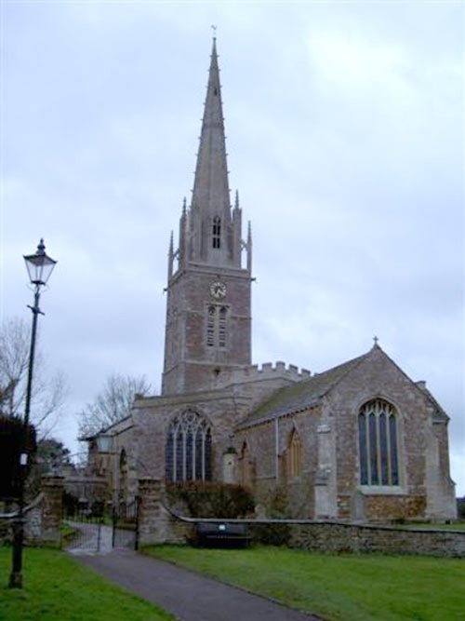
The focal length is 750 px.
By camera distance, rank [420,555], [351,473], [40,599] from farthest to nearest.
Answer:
[351,473]
[420,555]
[40,599]

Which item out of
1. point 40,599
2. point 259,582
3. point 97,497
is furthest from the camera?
point 97,497

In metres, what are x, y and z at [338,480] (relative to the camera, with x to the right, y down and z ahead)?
(4.29, 6.86, 30.22)

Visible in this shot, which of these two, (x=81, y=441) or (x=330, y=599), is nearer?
(x=330, y=599)

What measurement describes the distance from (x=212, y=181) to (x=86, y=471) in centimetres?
2420

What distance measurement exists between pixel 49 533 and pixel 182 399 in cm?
2014

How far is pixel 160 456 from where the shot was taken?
3919 cm

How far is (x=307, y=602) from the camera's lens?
11938 mm

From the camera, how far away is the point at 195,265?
2168 inches

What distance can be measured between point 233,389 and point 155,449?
5.61 meters

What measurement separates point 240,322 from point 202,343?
337cm

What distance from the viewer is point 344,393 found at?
31.3 meters

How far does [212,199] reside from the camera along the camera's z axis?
58.8m

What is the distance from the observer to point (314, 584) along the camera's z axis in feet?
45.8

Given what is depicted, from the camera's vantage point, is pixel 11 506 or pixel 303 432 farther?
pixel 303 432

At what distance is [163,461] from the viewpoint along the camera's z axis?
1545 inches

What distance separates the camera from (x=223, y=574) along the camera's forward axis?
15.4 metres

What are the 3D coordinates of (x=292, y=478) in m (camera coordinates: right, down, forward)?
(2.67, 7.45, 33.38)

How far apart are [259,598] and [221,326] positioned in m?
42.0

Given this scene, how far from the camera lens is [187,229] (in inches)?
2265

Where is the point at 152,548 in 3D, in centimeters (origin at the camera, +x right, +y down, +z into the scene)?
(-220, 658, 2072)

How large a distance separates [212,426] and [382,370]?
39.6ft

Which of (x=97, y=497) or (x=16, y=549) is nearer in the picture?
(x=16, y=549)
